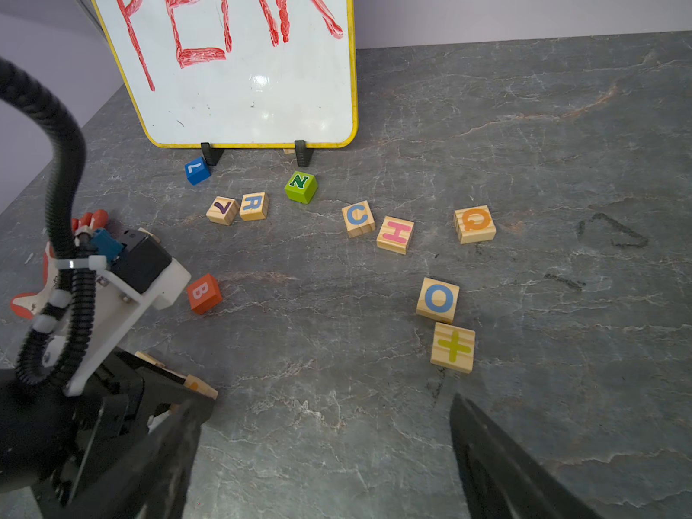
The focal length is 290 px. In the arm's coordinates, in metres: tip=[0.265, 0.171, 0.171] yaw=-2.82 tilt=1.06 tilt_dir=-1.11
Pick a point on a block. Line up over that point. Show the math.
Block: at (452, 350)
Going straight down, the gripper lands at: (373, 441)
Error right in the picture ~ 0.067 m
Error up in the picture ~ 0.057 m
Picture right, in the arm's axes = (cos(yaw), sin(yaw)) = (cos(-2.82), sin(-2.82)) = (-0.949, -0.316)
Picture up, in the arm's axes = (-sin(yaw), cos(yaw)) = (0.316, -0.949)
Move = error right * picture right + error up * picture up = 0.067 * (-0.949, -0.316) + 0.057 * (0.316, -0.949) = (-0.046, -0.075) m
Target = tip + move = (0.265, 0.171) + (-0.046, -0.075) = (0.219, 0.096) m
Distance to move = sqrt((-0.046)**2 + (-0.075)**2) = 0.088 m
Lined up already (within 0.02 m)? 0.088 >= 0.02, so no
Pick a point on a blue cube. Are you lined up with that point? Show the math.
Blue cube: at (198, 174)
Going straight down, the gripper lands at: (373, 441)
Error right in the picture ~ -0.220 m
Error up in the picture ~ 0.303 m
Picture right, in the arm's axes = (cos(yaw), sin(yaw)) = (cos(-2.82), sin(-2.82)) = (-0.949, -0.316)
Picture up, in the arm's axes = (-sin(yaw), cos(yaw)) = (0.316, -0.949)
Move = error right * picture right + error up * picture up = -0.220 * (-0.949, -0.316) + 0.303 * (0.316, -0.949) = (0.305, -0.218) m
Target = tip + move = (0.265, 0.171) + (0.305, -0.218) = (0.570, -0.047) m
Distance to move = sqrt(0.305**2 + (-0.218)**2) = 0.375 m
Lined up (within 0.02 m)? 0.375 >= 0.02, so no
